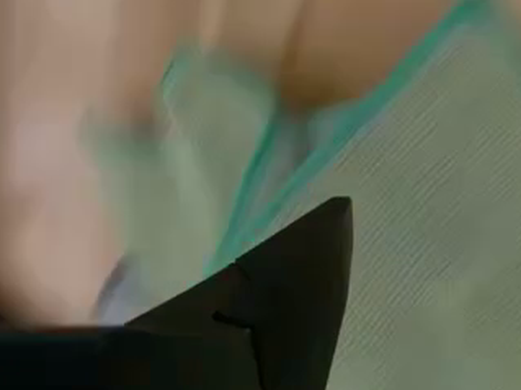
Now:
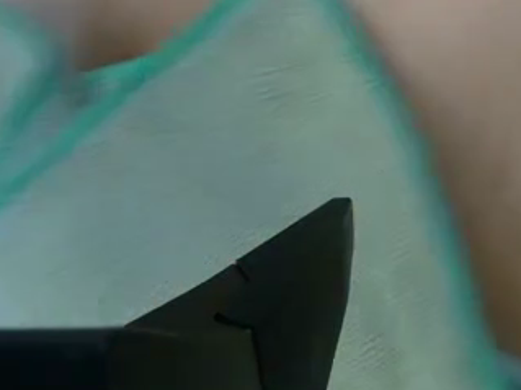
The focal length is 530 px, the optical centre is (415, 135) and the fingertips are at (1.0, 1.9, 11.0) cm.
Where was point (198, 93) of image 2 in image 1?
[405, 132]
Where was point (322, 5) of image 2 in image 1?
[512, 43]
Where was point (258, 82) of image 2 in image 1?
[456, 116]
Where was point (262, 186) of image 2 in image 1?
[460, 212]
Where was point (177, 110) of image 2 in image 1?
[389, 149]
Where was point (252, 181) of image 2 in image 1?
[452, 208]
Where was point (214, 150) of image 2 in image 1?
[420, 182]
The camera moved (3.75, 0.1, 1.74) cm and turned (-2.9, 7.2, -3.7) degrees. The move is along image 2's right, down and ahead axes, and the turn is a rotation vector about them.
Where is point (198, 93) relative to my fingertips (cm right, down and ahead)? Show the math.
Match in image 1: (405, 132)
Lens distortion: small
Without the rotation = (405, 132) rotated by (2.9, -7.2, 3.7) degrees = (339, 102)
Shift in x = 339 - 198 = 141 px
Pixels from centre = 339 - 415 = -76 px
Depth = (focal length * move right - pixels from centre * move ahead) / shift = (530 * 3.75 - (-76) * 1.74) / 141 = (1987.5 - (-132.24)) / 141 = 2119.74 / 141 = 15.0 cm
Right of the camera = (x - centre x) * depth / focal length = (198 - 415) * 15.0 / 530 = -6.1 cm
Down from the camera = (y - centre y) * depth / focal length = (93 - 135) * 15.0 / 530 = -1.2 cm
From the fingertips = (right, down, depth) - fingertips = (-6.1, -1.2, 15.0) - (1.0, 1.9, 11.0) = (-7.1, -3.1, 4.0) cm
Between the fingers? no
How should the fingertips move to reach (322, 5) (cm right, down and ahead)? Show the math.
Match in image 1: (512, 43)
Lens distortion: small
Without the rotation = (512, 43) rotated by (2.9, -7.2, 3.7) degrees = (452, 21)
Shift in x = 452 - 322 = 130 px
Pixels from centre = 452 - 415 = 37 px
Depth = (focal length * move right - pixels from centre * move ahead) / shift = (530 * 3.75 - 37 * 1.74) / 130 = (1987.5 - 64.38) / 130 = 1923.12 / 130 = 14.8 cm
Right of the camera = (x - centre x) * depth / focal length = (322 - 415) * 14.8 / 530 = -2.6 cm
Down from the camera = (y - centre y) * depth / focal length = (5 - 135) * 14.8 / 530 = -3.6 cm
From the fingertips = (right, down, depth) - fingertips = (-2.6, -3.6, 14.8) - (1.0, 1.9, 11.0) = (-3.6, -5.5, 3.8) cm
Between the fingers? no
